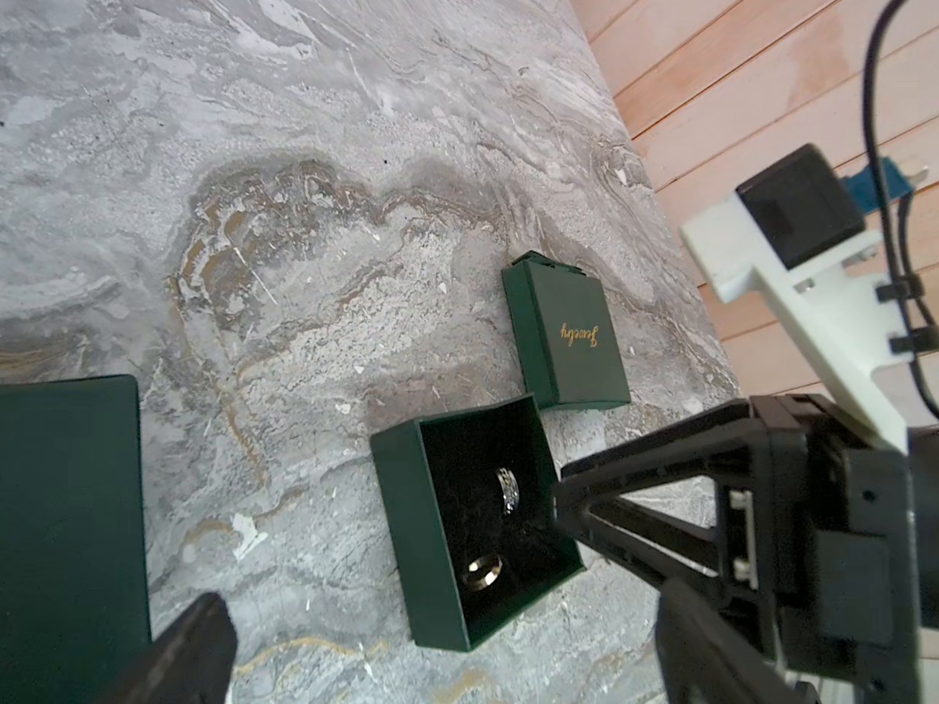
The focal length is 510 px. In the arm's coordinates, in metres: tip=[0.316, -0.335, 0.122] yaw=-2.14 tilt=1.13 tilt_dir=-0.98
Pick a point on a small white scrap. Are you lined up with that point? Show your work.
Small white scrap: at (252, 535)
Spot straight below the gripper: (236, 616)
Error right in the picture ≈ 0.001 m
Error up in the picture ≈ 0.023 m
Picture right, in the arm's axes = (cos(yaw), sin(yaw)) = (cos(-2.14), sin(-2.14)) = (-0.539, -0.842)
Picture up, in the arm's axes = (-sin(yaw), cos(yaw)) = (0.842, -0.539)
Move = error right × picture right + error up × picture up = 0.001 × (-0.539, -0.842) + 0.023 × (0.842, -0.539) = (0.019, -0.013) m
Target = tip + move = (0.316, -0.335) + (0.019, -0.013) = (0.335, -0.348) m
Length of the move = √(0.019² + (-0.013)²) = 0.023 m
Lined up (within 0.02 m)? 0.023 ≥ 0.02, so no
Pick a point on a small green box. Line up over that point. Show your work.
Small green box: at (570, 358)
Spot straight below the gripper: (236, 616)
Error right in the picture ≈ 0.167 m
Error up in the picture ≈ 0.127 m
Picture right, in the arm's axes = (cos(yaw), sin(yaw)) = (cos(-2.14), sin(-2.14)) = (-0.539, -0.842)
Picture up, in the arm's axes = (-sin(yaw), cos(yaw)) = (0.842, -0.539)
Move = error right × picture right + error up × picture up = 0.167 × (-0.539, -0.842) + 0.127 × (0.842, -0.539) = (0.017, -0.209) m
Target = tip + move = (0.316, -0.335) + (0.017, -0.209) = (0.333, -0.544) m
Length of the move = √(0.017² + (-0.209)²) = 0.210 m
Lined up already (within 0.02 m)? 0.210 ≥ 0.02, so no
